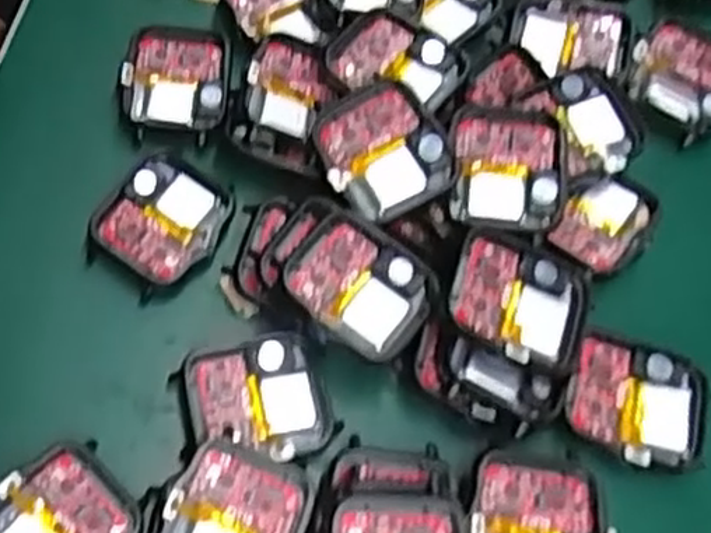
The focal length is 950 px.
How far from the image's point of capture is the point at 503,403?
30.0 cm

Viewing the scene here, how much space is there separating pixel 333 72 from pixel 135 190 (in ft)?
0.265

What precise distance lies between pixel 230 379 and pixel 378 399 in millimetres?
50

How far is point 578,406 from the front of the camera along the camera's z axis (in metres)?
0.316

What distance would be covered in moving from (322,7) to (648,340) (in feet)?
0.514

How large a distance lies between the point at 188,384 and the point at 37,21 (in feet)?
0.487

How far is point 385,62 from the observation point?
334 mm

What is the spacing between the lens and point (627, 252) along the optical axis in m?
0.337

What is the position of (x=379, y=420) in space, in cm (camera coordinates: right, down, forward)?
(0.6, 4.9, 31.9)

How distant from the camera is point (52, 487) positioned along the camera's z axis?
0.891 ft

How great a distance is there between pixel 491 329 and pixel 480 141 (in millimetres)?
65

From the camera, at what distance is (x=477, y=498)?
28.8 centimetres

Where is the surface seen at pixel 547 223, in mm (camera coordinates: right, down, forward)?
(58, -15, 314)

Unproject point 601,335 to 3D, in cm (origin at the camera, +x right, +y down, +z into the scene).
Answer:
(7.5, 2.0, 32.6)

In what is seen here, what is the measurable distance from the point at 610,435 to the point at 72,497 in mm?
163

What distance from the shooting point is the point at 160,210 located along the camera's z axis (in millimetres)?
311

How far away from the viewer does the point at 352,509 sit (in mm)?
268

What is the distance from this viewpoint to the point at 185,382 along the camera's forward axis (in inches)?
11.58
